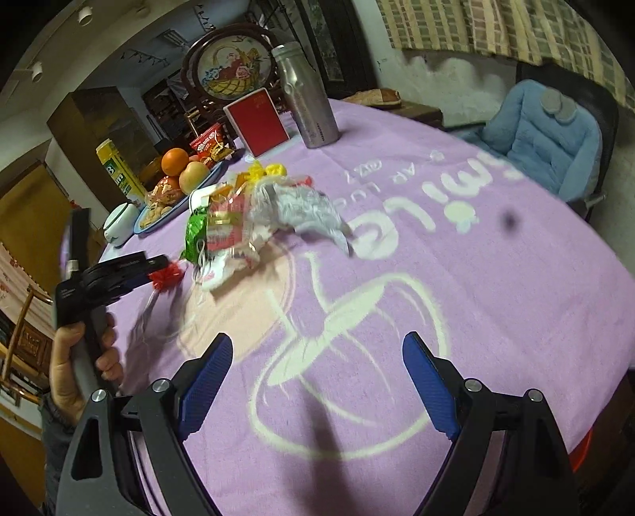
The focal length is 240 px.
Query: how far away is the spot at <309, 478> from the camera in this shot
Result: approx. 0.113 meters
Query: Of the spot at <344, 72> and the spot at <118, 268>, which is a longer way from the camera?
Result: the spot at <344, 72>
Query: At what distance from the camera does the spot at <315, 286> appear?
Result: approx. 0.210 meters
Query: What's the distance between the spot at <309, 478> and the spot at <315, 286>?
Result: approx. 0.152 meters
Query: Depth check: which is nearer the camera, the spot at <418, 104> or the spot at <343, 425>?
Result: the spot at <343, 425>
Query: Estimate the camera's range to the spot at <299, 64>.
Result: approx. 0.296 meters
Query: Measure the straight-line distance from the spot at <418, 104> to the spot at <343, 425>.
Result: approx. 1.544 meters
Query: Work out how far the spot at <118, 268> is from the spot at <344, 72>.
Result: approx. 1.754 meters
